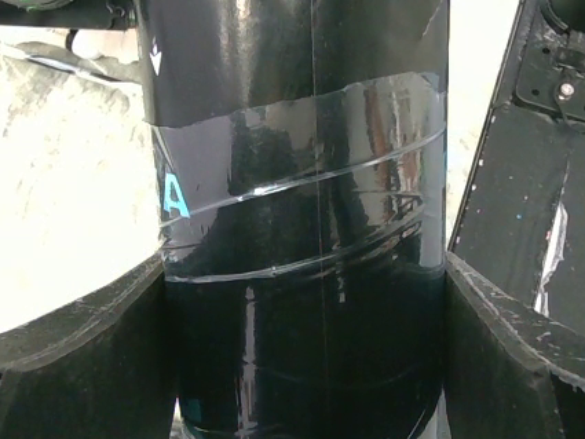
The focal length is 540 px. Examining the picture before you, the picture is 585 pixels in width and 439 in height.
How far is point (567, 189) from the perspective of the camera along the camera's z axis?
36.5 cm

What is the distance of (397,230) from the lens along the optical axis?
0.330 ft

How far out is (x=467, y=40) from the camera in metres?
0.41

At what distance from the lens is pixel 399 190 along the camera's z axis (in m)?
0.10

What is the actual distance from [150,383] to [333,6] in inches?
2.50

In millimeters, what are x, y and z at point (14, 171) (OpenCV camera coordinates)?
(-202, -36, 408)

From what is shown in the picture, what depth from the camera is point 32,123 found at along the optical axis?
42.0 cm

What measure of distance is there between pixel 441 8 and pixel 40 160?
37.6 cm

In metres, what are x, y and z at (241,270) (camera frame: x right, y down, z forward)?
(-0.009, 0.009, 0.098)

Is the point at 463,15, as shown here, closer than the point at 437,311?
No

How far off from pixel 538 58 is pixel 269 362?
0.38 m

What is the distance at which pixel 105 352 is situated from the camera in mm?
81

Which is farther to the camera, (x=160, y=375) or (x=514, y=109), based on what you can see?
(x=514, y=109)

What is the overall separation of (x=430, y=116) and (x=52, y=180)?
361 mm

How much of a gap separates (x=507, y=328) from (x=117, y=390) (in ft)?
0.20

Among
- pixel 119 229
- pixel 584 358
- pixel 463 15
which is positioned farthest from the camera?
pixel 463 15

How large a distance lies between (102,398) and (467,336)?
5.5cm

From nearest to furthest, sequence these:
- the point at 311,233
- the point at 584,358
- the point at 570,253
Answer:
the point at 584,358, the point at 311,233, the point at 570,253

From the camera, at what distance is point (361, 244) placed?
0.10m

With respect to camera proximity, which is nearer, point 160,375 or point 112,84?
point 160,375

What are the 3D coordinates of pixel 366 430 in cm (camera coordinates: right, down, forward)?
(1.5, 4.1, 10.7)

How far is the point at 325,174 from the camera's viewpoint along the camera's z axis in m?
0.09

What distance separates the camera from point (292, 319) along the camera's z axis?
0.10m
